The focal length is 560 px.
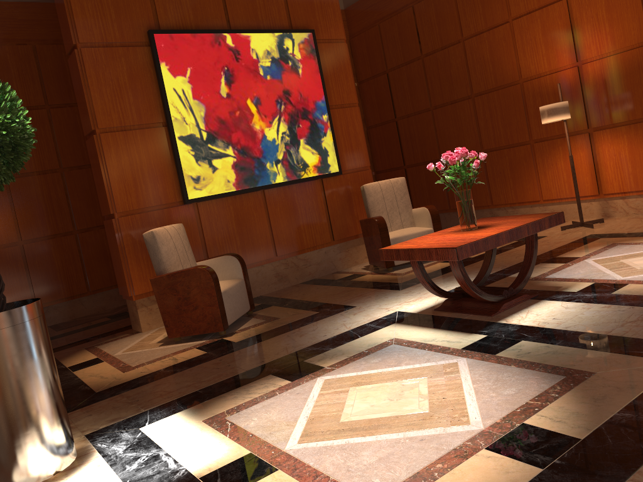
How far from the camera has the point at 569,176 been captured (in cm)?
695

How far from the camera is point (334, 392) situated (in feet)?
9.39

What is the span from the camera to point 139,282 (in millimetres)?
5300

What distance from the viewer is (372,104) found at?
961 cm

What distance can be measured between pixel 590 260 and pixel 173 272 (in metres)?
3.47

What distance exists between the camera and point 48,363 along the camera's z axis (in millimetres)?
2599

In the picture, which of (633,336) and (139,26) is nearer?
(633,336)

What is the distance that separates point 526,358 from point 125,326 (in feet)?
14.2

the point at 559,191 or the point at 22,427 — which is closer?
the point at 22,427

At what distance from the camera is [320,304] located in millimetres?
5014

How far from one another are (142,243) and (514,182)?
497 cm

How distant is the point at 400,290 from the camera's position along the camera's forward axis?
4929mm

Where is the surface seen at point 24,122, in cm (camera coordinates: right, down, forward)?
(-141, -46, 264)

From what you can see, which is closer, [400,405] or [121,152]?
[400,405]

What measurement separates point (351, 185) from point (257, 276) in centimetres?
168

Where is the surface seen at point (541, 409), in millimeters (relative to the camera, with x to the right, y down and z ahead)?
(889, 771, 2248)

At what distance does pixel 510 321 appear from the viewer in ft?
11.4

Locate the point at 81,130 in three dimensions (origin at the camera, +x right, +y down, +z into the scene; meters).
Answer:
(-3.09, -1.13, 7.16)

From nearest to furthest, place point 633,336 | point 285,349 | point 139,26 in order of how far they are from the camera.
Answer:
point 633,336, point 285,349, point 139,26

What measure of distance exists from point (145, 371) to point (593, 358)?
2886mm

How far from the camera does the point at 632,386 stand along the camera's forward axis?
2.29 m

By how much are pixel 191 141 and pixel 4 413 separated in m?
3.58

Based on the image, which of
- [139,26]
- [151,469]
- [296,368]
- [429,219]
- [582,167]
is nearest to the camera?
[151,469]
